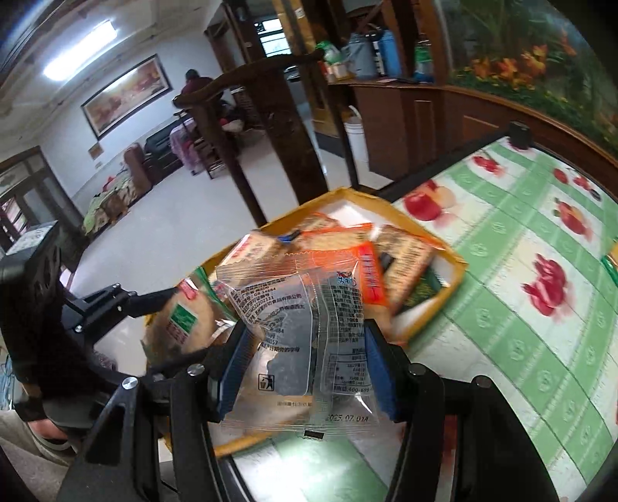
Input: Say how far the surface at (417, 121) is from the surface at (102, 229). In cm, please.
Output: roughly 457.1 centimetres
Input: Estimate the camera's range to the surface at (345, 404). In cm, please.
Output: roughly 9.3 centimetres
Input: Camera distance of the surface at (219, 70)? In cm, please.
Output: roughly 315.3 centimetres
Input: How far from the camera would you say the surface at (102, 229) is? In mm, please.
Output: roughly 2971 millimetres
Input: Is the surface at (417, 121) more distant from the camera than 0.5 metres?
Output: yes
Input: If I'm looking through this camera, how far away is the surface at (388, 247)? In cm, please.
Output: roughly 20.5 centimetres
